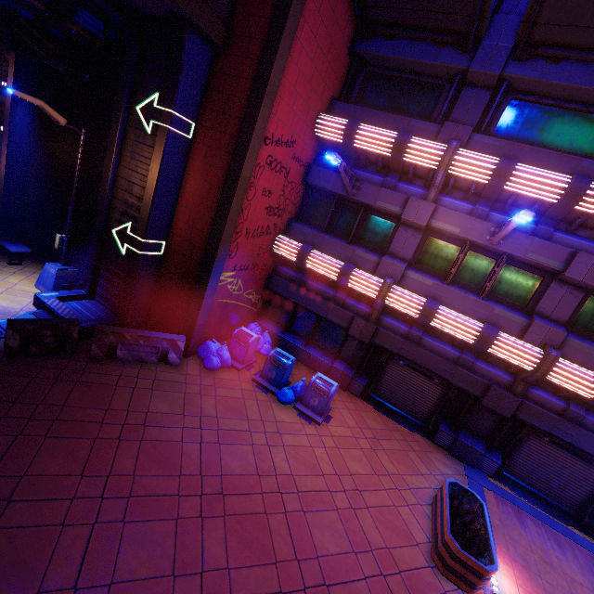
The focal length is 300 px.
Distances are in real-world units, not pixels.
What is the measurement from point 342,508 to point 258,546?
2.28 m

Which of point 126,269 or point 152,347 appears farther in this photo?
point 126,269

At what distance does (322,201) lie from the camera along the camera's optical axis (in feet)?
40.8

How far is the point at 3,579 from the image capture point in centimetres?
404

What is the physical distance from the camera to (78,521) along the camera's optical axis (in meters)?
4.93

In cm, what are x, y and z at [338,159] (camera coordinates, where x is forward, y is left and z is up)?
(852, -119, 396)

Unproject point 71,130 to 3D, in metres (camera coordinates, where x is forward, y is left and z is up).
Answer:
(11.60, 8.83, 6.51)

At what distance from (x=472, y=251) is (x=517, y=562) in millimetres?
8686

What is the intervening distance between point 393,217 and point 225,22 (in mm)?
7825

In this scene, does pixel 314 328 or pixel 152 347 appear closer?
pixel 152 347

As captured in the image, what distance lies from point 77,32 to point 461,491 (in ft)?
55.4

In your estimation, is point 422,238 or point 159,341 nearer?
point 159,341

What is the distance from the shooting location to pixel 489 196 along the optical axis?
31.2ft

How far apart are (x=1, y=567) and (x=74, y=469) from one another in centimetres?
160

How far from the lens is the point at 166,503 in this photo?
5.68 metres

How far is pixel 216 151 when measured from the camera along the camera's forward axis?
9.00 m

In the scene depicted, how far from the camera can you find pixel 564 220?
8.98 meters

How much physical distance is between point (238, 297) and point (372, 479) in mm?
7518

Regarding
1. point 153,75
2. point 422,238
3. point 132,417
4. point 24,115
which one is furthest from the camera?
point 24,115

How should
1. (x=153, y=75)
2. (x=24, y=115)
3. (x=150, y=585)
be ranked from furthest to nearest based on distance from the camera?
(x=24, y=115)
(x=153, y=75)
(x=150, y=585)

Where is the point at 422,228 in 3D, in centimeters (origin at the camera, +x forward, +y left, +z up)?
(1047, -443, 240)

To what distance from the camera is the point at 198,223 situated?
9578 mm

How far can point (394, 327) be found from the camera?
11.3 meters
